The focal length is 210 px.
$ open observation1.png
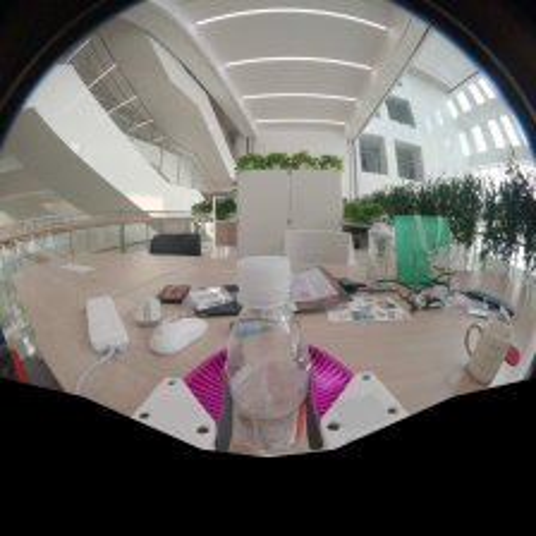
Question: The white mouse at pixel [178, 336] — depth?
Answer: 0.295 m

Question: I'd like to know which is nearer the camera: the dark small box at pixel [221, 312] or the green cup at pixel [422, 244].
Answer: the dark small box

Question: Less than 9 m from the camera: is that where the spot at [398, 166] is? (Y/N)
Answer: Y

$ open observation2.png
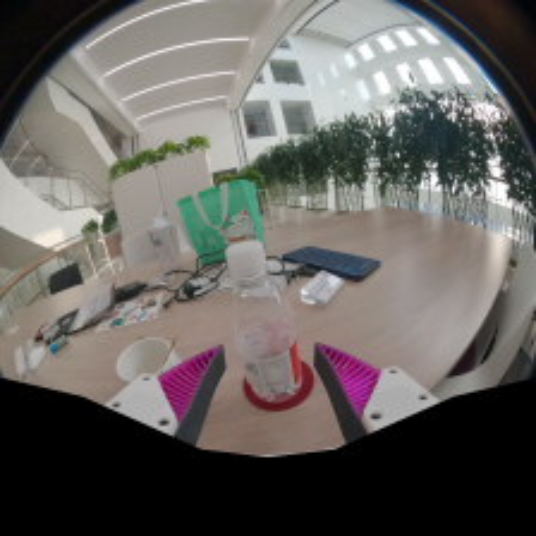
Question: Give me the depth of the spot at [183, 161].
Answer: 2.492 m

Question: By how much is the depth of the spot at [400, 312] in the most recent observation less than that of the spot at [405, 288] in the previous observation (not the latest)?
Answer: 0.331 m

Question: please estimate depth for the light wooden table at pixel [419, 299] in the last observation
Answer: 0.256 m

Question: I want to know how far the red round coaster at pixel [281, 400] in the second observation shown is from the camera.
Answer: 0.167 m

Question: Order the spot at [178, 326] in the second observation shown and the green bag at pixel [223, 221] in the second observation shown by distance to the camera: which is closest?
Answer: the spot at [178, 326] in the second observation shown

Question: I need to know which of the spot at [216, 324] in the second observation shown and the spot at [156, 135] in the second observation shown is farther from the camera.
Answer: the spot at [156, 135] in the second observation shown

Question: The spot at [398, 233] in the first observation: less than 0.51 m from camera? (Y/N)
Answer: N

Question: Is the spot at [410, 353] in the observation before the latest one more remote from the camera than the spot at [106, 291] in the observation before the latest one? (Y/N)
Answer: N

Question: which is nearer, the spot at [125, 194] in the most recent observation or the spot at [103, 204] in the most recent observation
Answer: the spot at [125, 194] in the most recent observation

